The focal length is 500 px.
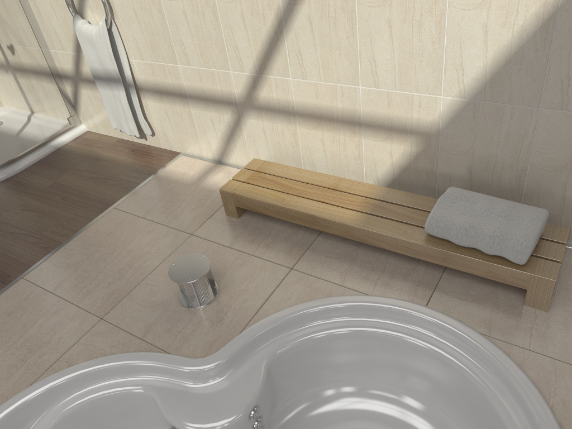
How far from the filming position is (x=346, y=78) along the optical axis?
6.02 feet

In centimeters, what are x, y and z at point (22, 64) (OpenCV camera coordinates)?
(-141, -80, 265)

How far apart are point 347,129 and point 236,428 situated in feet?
3.81

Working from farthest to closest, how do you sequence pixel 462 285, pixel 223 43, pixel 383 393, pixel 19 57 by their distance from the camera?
pixel 19 57
pixel 223 43
pixel 383 393
pixel 462 285

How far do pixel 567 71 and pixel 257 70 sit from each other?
3.70 ft

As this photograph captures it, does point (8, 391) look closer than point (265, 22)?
Yes

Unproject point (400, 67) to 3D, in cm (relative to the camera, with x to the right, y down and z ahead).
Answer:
(39, -50, 169)

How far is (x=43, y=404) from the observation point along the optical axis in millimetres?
1571

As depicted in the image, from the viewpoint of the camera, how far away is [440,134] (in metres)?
1.76

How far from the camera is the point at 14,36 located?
2.58m

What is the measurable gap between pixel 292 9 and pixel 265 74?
31cm

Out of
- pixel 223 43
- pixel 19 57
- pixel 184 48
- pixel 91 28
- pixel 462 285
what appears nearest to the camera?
pixel 462 285

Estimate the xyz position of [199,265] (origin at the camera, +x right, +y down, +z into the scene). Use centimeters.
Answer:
(-30, 18, 173)

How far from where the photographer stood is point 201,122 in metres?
2.42

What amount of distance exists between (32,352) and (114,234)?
0.62 metres

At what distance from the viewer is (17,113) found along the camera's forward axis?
106 inches

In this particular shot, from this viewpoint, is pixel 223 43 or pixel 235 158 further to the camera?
pixel 235 158

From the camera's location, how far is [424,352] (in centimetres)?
158

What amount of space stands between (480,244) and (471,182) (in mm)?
348

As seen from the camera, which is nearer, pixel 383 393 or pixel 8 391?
pixel 8 391

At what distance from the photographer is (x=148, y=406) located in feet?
5.35

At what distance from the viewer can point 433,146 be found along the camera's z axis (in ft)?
5.93

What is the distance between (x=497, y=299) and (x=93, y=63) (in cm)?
214
